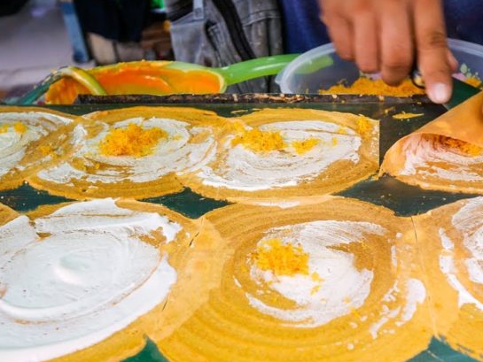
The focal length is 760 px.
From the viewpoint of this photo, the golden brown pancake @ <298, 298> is 361mm away.
